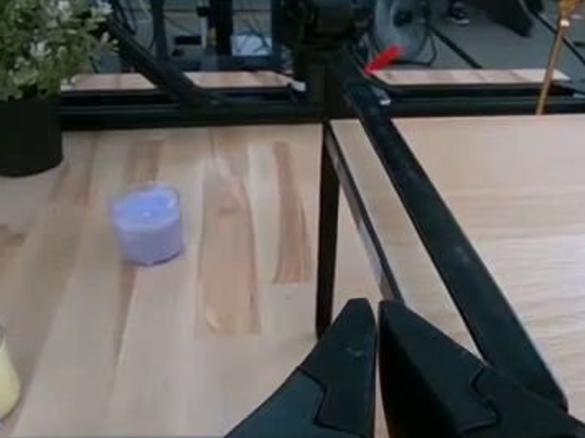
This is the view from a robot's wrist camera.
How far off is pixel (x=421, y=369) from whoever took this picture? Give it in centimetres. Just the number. 7.5
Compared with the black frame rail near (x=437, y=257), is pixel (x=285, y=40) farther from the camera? yes
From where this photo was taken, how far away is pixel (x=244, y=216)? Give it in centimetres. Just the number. 46.1
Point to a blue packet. not visible
